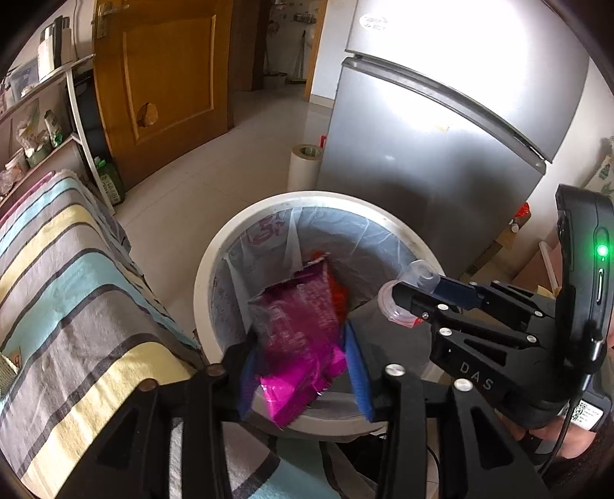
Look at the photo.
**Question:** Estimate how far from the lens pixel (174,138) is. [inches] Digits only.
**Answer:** 38.2

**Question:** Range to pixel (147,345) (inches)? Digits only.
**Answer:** 4.4

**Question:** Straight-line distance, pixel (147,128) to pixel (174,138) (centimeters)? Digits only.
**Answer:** 18.6

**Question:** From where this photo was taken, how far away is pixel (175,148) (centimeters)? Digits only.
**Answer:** 101.9

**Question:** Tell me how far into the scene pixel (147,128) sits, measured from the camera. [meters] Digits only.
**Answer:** 0.795

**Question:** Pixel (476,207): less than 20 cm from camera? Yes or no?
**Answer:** No

